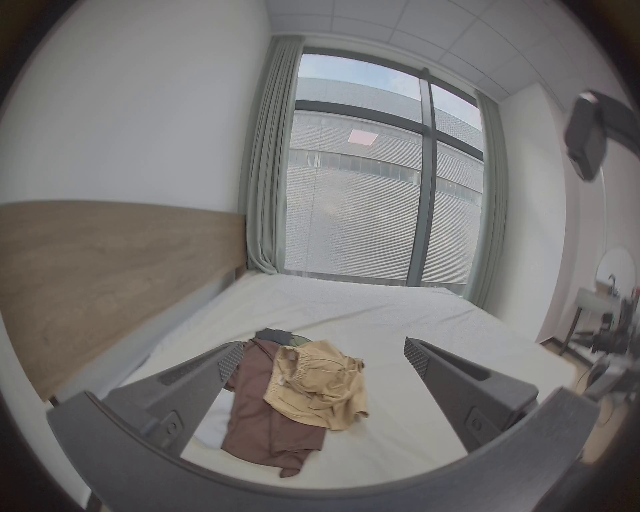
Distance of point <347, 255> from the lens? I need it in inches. approximately 63.3 in
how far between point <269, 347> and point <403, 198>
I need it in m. approximately 1.670 m
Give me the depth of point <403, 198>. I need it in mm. approximately 1547 mm
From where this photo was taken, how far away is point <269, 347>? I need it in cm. approximately 50.9 cm
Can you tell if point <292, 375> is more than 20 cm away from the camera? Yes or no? yes
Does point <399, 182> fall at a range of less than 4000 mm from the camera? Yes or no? yes
